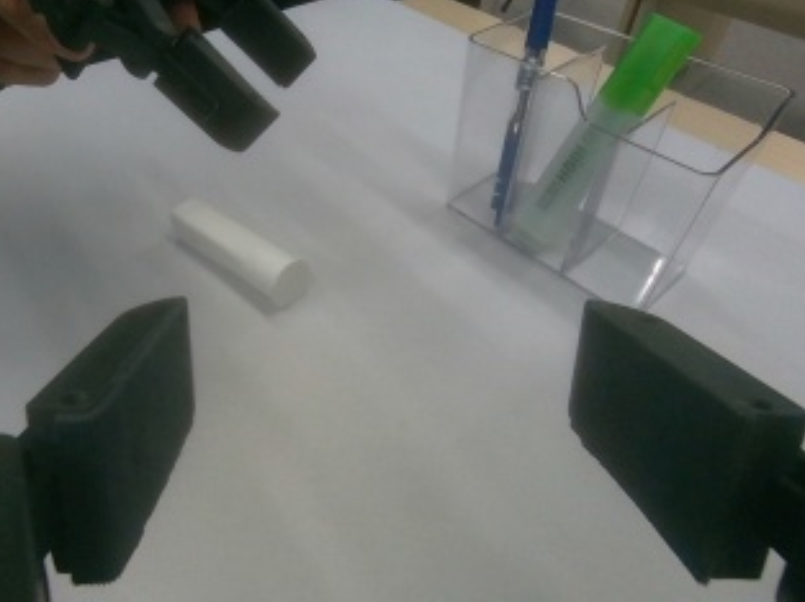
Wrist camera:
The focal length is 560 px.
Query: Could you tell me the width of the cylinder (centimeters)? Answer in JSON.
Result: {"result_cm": 2.3}
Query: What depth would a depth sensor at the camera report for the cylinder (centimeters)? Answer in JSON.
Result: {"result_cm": 28.6}
